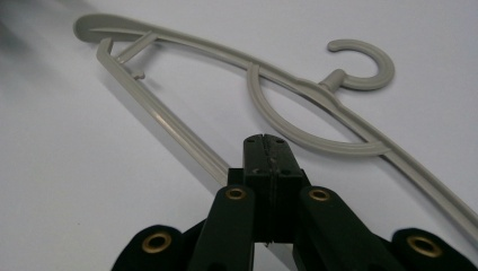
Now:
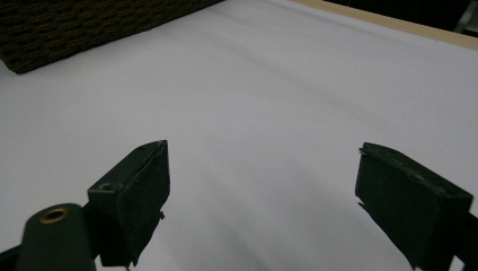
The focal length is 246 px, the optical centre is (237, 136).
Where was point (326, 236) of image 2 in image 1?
hidden
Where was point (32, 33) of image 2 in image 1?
out of view
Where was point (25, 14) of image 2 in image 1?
out of view
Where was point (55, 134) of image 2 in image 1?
out of view
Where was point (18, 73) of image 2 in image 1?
out of view
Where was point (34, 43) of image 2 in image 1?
out of view
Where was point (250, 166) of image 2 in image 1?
[213, 105]
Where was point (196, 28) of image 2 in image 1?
out of view
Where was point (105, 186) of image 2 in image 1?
on the gripper
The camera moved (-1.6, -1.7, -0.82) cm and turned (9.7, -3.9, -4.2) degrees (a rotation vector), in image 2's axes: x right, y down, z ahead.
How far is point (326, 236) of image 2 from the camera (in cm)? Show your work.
In image 1: hidden, so can't triangulate
Depth ≈ 16.3 cm
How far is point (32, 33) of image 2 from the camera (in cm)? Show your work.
In image 1: out of view, so can't triangulate
Depth ≈ 31.0 cm
